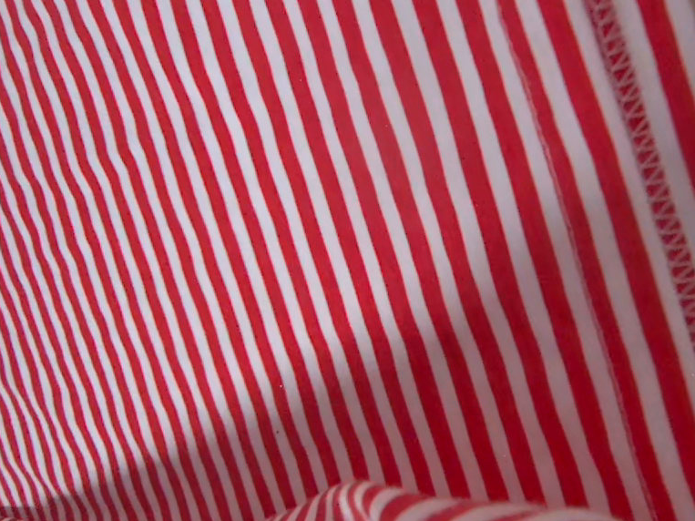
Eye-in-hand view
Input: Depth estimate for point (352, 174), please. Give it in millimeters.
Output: Around 147 millimeters
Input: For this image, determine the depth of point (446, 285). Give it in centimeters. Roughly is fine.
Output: Around 14 centimeters
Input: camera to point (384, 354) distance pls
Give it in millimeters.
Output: Around 153 millimeters
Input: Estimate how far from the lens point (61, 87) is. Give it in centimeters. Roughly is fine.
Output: Around 20 centimeters
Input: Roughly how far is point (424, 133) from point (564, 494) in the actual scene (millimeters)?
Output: Around 81 millimeters
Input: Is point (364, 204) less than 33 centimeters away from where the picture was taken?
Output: Yep
